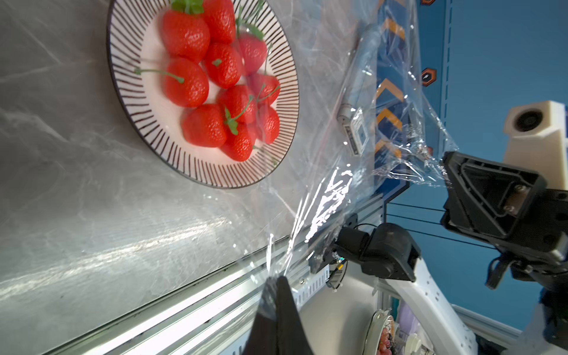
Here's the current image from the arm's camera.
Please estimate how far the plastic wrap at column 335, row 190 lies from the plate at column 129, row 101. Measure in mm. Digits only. 377
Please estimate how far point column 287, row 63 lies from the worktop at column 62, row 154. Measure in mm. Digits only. 234
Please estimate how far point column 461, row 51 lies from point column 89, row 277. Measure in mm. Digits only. 791
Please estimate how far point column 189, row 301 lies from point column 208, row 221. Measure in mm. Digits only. 82
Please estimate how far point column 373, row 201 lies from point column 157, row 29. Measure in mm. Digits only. 612
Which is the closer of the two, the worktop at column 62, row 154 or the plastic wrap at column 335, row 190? worktop
